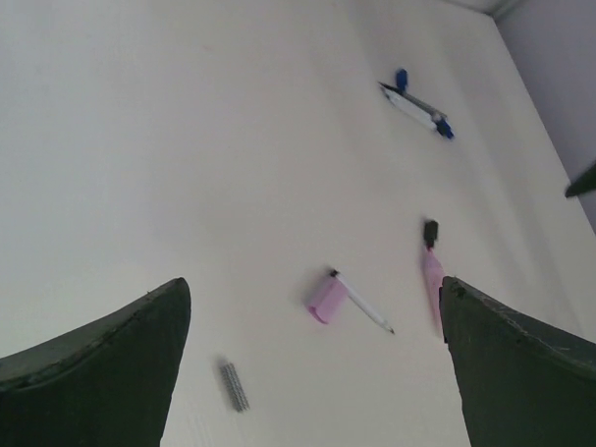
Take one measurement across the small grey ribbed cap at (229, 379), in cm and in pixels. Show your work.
Actual size ≈ 4.1 cm
Endpoints: (221, 357), (242, 410)
Size in pixels = √((242 − 221)² + (410 − 357)²) = 57 px
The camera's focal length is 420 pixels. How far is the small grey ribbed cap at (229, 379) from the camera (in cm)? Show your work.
Depth = focal length × actual size / size in pixels = 420 × 4.1 / 57 = 30.2 cm
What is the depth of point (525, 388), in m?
0.087
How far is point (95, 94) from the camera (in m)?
0.334
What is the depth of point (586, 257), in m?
0.702
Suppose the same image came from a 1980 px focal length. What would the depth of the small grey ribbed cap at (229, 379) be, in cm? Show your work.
Depth = focal length × actual size / size in pixels = 1980 × 4.1 / 57 = 142.4 cm
